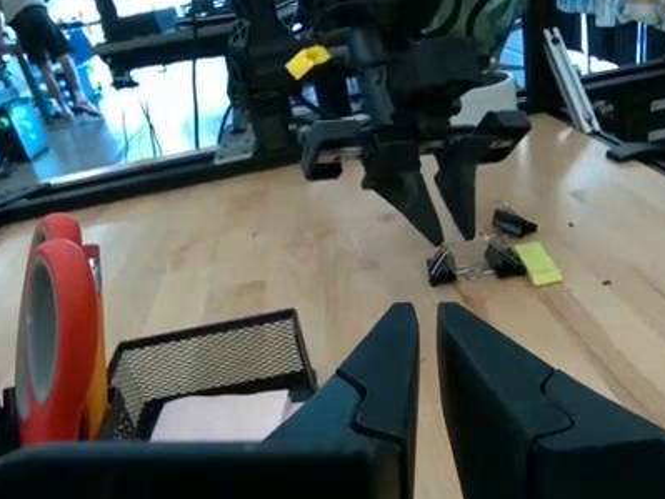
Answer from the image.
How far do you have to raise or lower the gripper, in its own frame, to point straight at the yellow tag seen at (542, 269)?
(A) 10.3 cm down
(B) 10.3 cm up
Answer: A
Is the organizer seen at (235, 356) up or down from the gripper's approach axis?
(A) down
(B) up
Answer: A
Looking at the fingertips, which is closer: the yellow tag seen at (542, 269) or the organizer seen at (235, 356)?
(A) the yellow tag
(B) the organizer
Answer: B
